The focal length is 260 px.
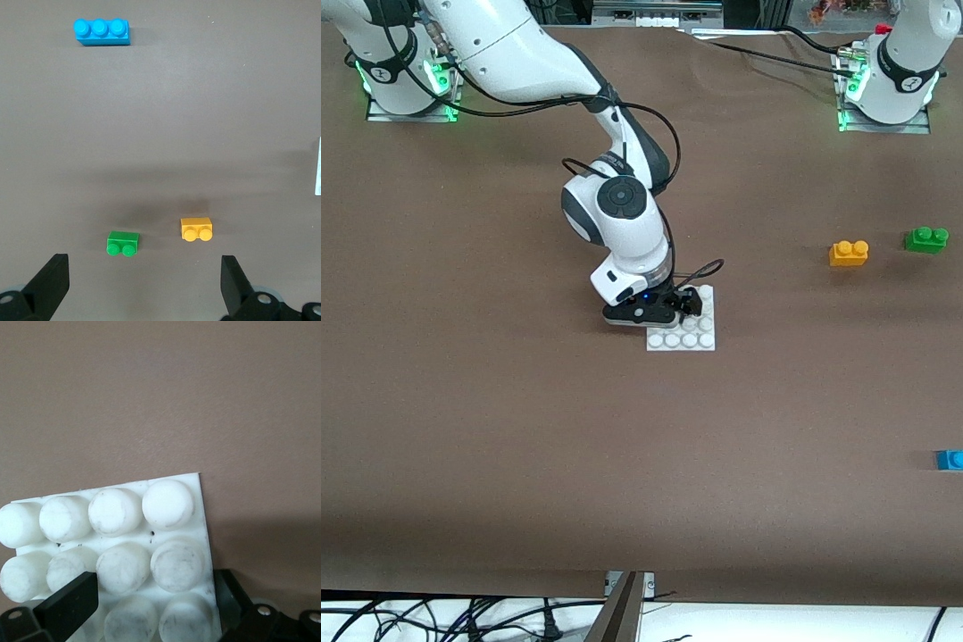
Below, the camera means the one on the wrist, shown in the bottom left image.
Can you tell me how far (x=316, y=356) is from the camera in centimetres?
13.7

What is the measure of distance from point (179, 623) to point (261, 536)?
6.4 cm

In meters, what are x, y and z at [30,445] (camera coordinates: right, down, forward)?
(-0.091, -0.025, 0.186)

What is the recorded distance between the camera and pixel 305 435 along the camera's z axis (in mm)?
137

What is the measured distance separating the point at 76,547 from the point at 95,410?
88 millimetres

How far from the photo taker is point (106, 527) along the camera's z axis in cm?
14.1

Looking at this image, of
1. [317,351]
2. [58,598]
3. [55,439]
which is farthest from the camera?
[55,439]

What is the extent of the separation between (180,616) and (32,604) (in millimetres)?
86

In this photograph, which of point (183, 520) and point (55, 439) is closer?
point (183, 520)

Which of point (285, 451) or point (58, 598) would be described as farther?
point (285, 451)

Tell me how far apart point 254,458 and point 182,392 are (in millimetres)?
59

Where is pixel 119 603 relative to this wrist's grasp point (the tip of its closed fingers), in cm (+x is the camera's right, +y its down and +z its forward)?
(-2.3, 1.0, -1.4)

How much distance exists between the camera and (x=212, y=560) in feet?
0.487

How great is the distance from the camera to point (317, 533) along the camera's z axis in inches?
5.25

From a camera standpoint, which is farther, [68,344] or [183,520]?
[68,344]

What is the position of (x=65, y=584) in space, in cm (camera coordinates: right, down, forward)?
(-5.2, 5.7, 14.5)

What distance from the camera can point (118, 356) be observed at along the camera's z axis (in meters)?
0.171

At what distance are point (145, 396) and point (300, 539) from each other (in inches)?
4.89

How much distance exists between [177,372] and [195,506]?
8.3 cm

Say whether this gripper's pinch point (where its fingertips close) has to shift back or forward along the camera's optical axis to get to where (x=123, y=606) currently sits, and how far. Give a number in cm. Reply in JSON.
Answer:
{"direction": "back", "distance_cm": 1.9}

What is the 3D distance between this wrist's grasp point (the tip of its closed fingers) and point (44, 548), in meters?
0.074

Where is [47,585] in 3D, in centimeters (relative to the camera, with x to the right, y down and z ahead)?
(-6.8, 6.2, 15.8)

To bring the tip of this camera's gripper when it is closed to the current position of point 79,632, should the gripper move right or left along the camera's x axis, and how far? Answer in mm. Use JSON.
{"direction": "left", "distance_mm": 43}

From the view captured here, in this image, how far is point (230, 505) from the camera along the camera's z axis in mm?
147

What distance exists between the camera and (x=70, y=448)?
17.7cm

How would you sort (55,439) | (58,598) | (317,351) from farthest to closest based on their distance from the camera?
(55,439) → (317,351) → (58,598)

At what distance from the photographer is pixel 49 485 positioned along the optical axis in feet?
0.591
